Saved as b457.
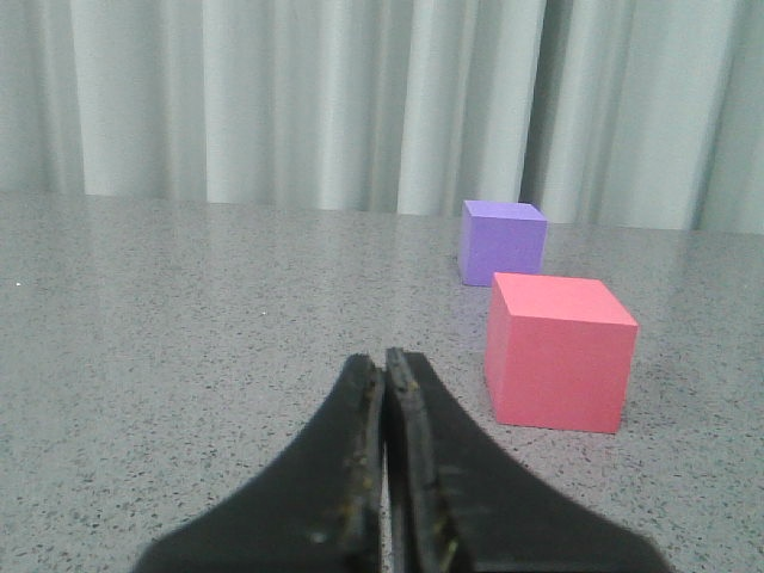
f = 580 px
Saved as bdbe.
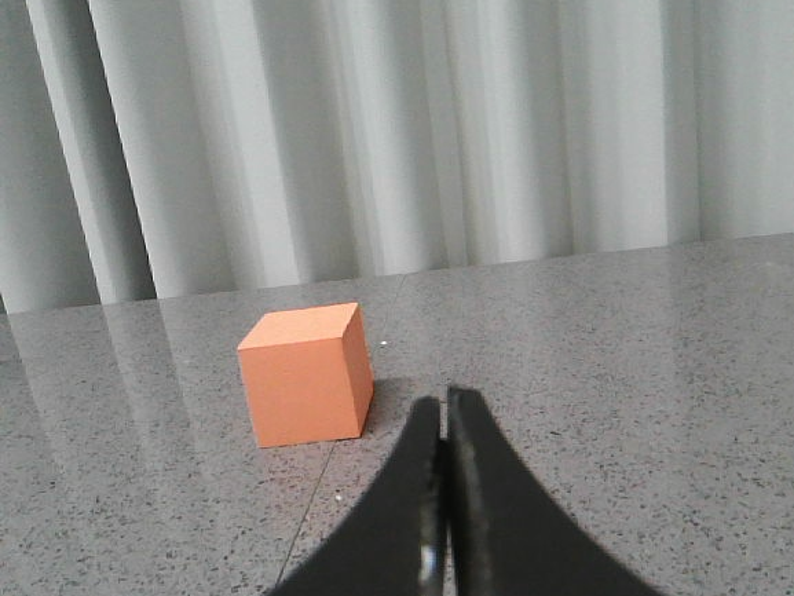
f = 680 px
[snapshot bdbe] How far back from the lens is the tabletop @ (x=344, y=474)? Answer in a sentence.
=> The camera is separated from the tabletop @ (x=344, y=474) by 0.354m.
